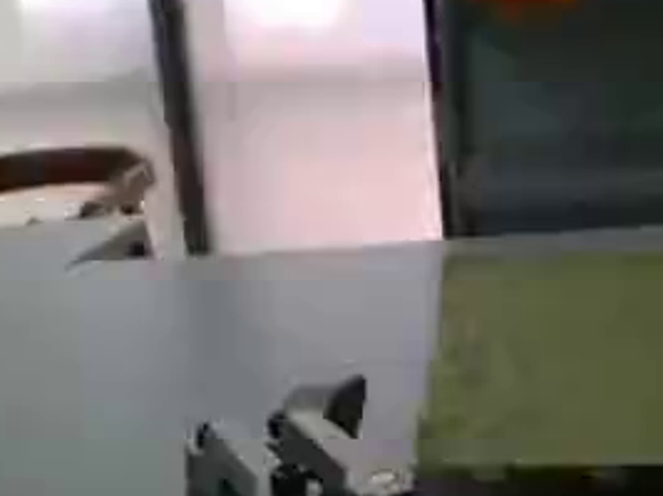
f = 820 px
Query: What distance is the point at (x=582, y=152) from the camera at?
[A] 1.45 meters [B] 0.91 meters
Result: A
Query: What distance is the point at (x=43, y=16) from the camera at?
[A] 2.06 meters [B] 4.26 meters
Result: A
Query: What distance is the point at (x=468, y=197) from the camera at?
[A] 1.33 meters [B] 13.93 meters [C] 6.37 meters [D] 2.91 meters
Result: A
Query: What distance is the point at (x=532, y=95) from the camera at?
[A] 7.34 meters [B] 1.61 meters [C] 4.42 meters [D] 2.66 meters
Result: B
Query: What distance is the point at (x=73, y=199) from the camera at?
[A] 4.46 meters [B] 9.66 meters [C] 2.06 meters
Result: C
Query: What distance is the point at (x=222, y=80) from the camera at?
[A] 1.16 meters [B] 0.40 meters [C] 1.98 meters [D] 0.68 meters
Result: C
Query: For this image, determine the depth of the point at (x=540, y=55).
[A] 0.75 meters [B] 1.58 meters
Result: B
